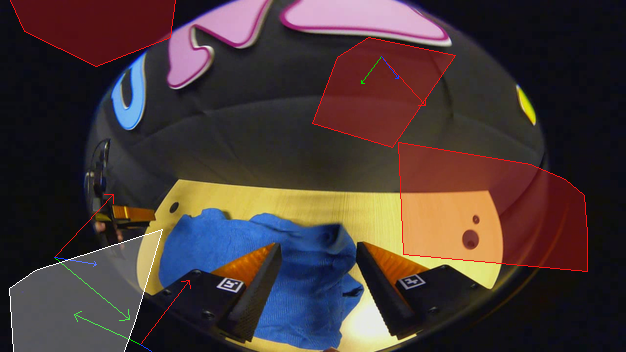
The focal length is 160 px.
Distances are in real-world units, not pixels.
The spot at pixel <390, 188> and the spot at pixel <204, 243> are forty-four centimetres apart.
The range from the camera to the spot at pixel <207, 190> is forty-three centimetres.
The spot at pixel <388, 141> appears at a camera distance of nineteen centimetres.
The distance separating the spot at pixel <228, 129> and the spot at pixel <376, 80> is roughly twenty-four centimetres.
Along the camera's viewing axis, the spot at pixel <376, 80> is twelve centimetres out.
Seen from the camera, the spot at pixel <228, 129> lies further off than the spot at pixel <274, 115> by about four centimetres.
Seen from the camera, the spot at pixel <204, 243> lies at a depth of twenty-seven centimetres.
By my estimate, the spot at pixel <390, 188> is thirty centimetres from the camera.
